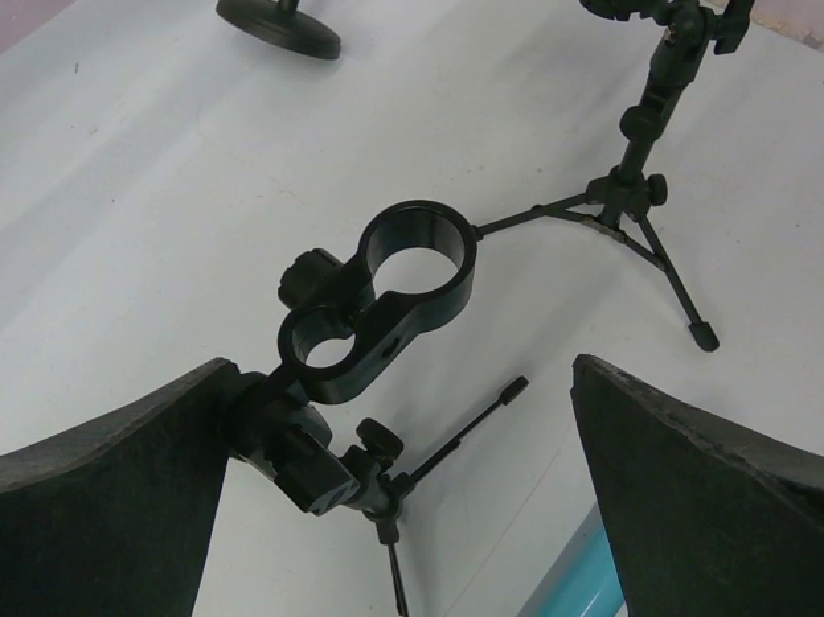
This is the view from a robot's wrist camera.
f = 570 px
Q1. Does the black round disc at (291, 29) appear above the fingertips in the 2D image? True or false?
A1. True.

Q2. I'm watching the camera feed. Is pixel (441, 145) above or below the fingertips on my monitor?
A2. Above.

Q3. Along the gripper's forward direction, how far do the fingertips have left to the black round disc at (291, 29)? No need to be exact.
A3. 41 centimeters.

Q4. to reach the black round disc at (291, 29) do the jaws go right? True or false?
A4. False.

